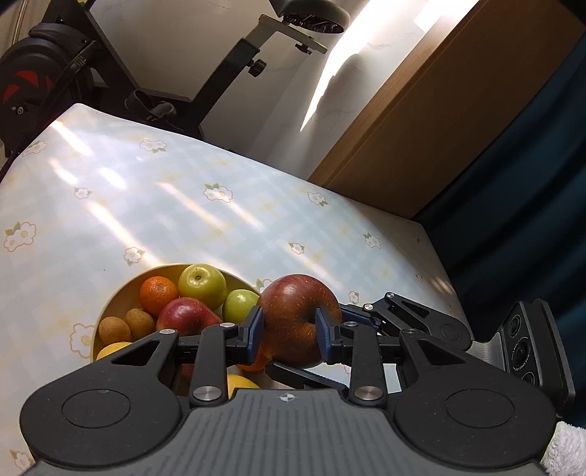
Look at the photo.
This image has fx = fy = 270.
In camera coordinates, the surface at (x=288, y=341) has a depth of 148 mm.
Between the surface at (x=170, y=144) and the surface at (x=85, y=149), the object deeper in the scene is the surface at (x=170, y=144).
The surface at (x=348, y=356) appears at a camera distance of 99 mm.
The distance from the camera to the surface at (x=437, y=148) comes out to 515 mm.
